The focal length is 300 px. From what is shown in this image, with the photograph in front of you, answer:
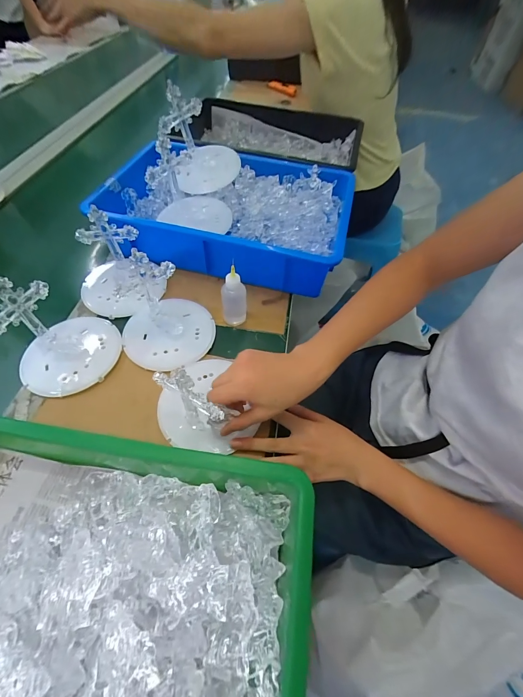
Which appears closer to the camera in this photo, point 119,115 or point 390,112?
point 390,112

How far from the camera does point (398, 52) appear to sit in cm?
69.9

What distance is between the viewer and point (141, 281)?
1.291 feet

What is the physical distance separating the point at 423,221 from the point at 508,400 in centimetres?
145.9

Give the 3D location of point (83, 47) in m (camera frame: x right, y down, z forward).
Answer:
(-0.850, -1.437, 1.447)

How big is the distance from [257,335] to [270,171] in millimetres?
343

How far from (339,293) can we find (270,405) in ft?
1.572

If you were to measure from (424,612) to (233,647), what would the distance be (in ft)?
1.403

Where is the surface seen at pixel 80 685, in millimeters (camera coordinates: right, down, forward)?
(-130, 242, 218)

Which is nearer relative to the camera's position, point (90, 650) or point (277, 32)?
point (90, 650)

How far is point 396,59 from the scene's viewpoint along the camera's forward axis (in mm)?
693

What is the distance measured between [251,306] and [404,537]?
15.48 inches

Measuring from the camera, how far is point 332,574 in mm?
549

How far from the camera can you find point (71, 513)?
11.71 inches

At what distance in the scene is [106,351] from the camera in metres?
0.423

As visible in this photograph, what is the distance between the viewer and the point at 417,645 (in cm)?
45.1

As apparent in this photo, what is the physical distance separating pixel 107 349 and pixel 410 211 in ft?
4.507

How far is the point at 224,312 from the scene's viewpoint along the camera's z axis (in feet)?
1.488

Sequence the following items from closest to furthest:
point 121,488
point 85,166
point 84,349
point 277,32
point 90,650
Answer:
point 90,650 < point 121,488 < point 84,349 < point 277,32 < point 85,166

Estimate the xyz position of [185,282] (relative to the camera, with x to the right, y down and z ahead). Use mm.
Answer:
(-129, -112, 514)

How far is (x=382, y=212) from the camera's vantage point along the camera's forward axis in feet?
3.285

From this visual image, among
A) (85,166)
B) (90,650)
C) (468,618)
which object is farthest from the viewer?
(85,166)

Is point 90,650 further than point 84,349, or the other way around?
point 84,349
